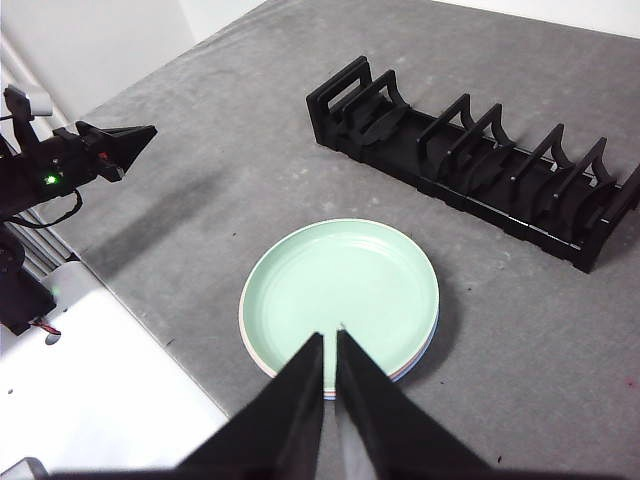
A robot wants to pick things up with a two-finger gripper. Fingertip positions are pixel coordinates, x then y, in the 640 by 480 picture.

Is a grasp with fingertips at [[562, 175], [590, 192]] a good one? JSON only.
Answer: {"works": true}

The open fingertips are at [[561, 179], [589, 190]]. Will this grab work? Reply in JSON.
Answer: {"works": true}

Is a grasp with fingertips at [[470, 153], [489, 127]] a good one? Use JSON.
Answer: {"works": false, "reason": "too_narrow"}

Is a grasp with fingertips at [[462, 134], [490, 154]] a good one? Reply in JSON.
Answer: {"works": true}

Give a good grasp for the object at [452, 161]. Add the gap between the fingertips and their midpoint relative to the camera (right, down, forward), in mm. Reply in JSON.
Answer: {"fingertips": [[449, 142], [497, 151]], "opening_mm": 57, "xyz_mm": [172, -109, 537]}

